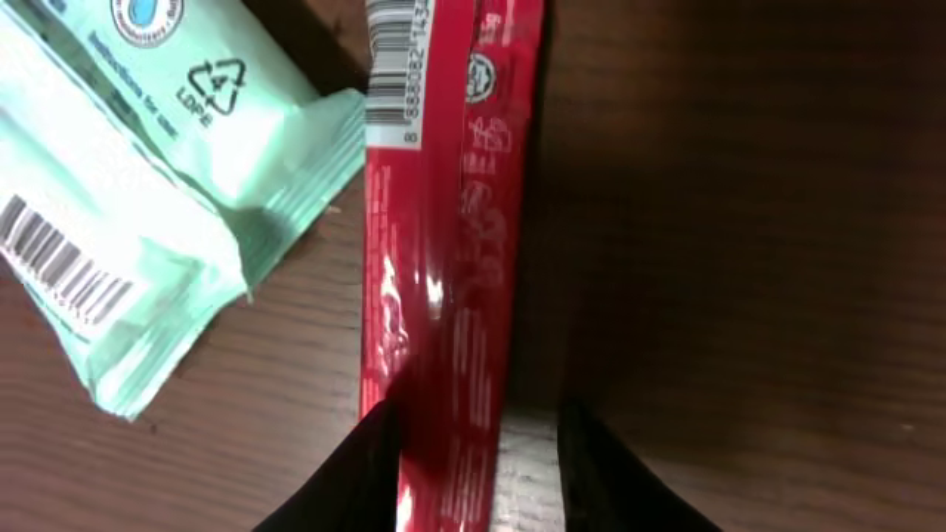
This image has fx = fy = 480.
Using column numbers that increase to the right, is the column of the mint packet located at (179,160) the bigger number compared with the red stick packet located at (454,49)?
No
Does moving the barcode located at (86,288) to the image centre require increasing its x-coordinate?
Yes
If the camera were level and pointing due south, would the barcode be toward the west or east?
East
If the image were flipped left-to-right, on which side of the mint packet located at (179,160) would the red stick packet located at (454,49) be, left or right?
Left
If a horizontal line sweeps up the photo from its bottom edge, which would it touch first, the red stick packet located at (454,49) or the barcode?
The barcode
